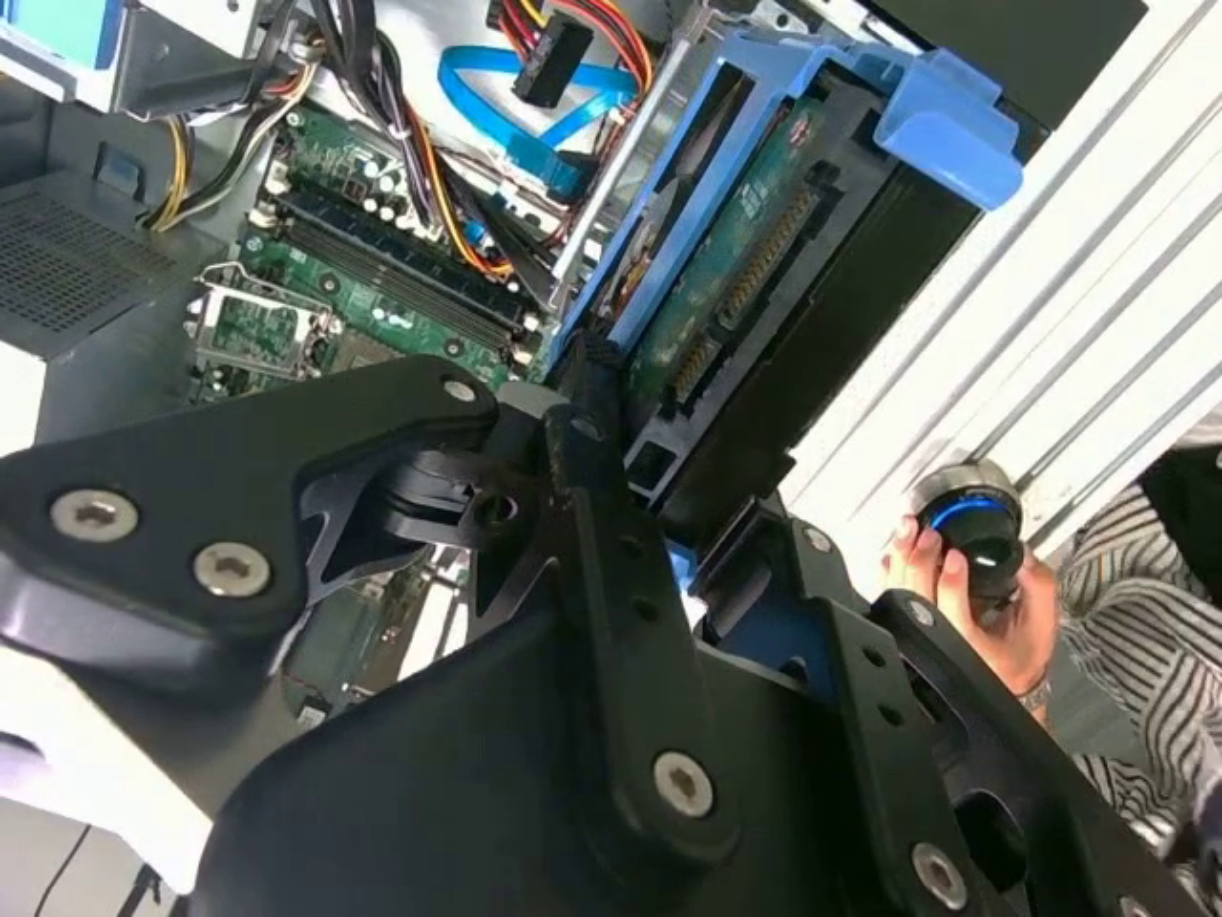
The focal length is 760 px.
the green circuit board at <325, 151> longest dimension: 5.0 cm
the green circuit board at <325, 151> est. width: 3.2 cm
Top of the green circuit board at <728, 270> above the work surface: 29.7 cm
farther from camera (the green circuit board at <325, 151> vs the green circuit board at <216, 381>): the green circuit board at <216, 381>
